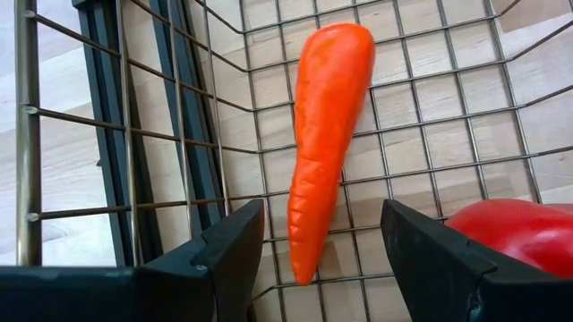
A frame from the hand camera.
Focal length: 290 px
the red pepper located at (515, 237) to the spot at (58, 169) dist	28.0 centimeters.
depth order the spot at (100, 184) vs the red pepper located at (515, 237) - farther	The spot at (100, 184).
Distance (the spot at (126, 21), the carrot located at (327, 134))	18.9 centimeters.
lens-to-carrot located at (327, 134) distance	14.2 centimeters.
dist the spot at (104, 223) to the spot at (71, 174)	4.8 centimeters.
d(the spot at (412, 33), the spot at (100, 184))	23.9 centimeters.
